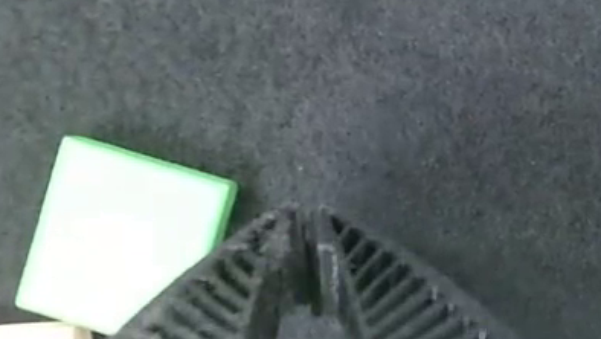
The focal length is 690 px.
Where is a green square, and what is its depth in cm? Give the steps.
Pixel: (127, 228)
Opposite edges: (100, 331), (151, 157)
Apparent size = sqrt((151 - 100)^2 + (331 - 157)^2) = 181 px
Real size ≈ 3.5 cm
Depth = focal length * real size / apparent size = 690 * 3.5 / 181 = 13.3 cm
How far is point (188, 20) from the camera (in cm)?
14.5
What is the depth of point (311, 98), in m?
0.143
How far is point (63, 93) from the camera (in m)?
0.147
